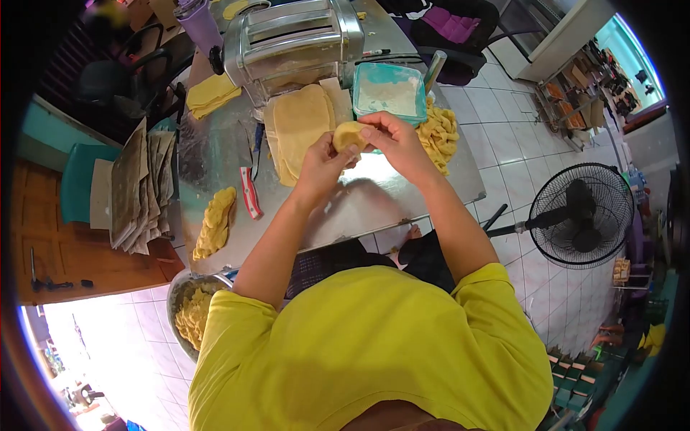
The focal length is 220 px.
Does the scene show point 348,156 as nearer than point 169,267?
Yes

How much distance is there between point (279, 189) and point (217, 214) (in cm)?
13.8

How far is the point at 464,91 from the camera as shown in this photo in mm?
1176

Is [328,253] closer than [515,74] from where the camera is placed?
Yes

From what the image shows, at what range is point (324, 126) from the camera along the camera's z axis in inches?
15.37

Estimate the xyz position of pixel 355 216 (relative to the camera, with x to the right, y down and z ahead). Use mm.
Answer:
(14, -2, 433)

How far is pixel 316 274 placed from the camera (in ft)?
1.621

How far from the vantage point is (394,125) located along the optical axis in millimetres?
277

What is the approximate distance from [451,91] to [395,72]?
43.52 inches

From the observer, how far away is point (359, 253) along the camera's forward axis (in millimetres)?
573

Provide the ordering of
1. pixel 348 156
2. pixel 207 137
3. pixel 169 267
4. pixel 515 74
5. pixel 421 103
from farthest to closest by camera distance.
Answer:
pixel 515 74 → pixel 169 267 → pixel 207 137 → pixel 421 103 → pixel 348 156

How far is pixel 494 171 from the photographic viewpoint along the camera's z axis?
114.3 cm

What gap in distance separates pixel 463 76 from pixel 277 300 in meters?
1.011

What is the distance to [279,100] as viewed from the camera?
0.379 meters

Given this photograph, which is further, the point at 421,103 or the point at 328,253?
the point at 328,253

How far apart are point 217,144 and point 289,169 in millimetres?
213

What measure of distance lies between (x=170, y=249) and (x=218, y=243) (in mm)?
967

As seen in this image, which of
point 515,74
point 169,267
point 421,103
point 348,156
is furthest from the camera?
point 515,74

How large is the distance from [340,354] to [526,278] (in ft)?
4.891

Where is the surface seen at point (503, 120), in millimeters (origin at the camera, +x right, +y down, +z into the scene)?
(1122, -703, 1187)

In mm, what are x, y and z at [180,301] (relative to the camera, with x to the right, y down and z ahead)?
(-627, 312, 601)

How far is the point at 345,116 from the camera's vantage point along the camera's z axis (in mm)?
402

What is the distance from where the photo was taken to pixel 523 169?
113.6 centimetres
